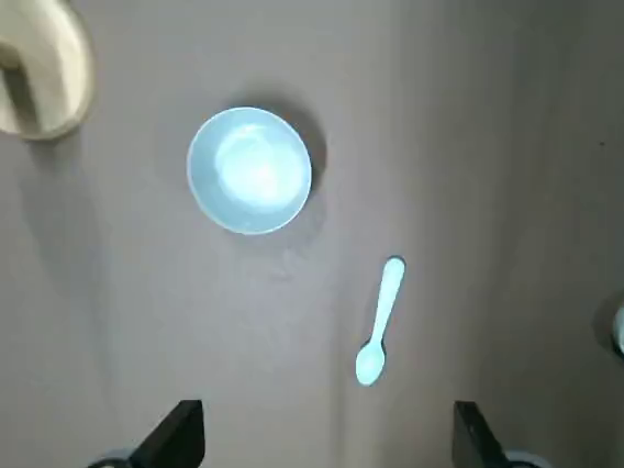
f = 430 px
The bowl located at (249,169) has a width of 12 cm.
